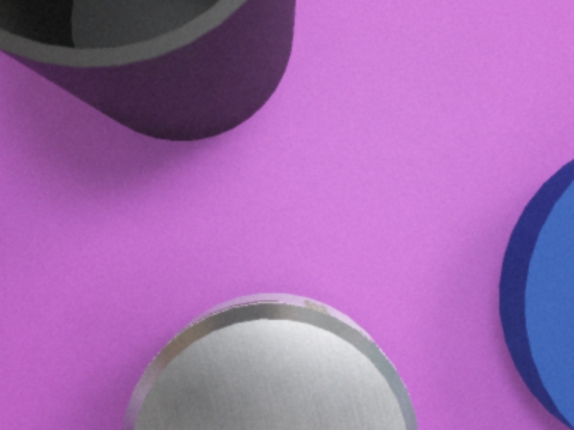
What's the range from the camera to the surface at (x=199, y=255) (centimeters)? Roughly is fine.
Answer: 22 cm or so.
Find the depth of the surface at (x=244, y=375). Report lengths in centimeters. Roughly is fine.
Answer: It's roughly 19 cm from the lens.
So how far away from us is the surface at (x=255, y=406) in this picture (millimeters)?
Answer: The depth is 186 mm.
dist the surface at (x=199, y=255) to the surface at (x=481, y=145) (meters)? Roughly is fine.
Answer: About 0.10 m, straight-line.
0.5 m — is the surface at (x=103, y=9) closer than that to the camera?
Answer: Yes.
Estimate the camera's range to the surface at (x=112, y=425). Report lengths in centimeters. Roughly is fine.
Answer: 22 cm or so.
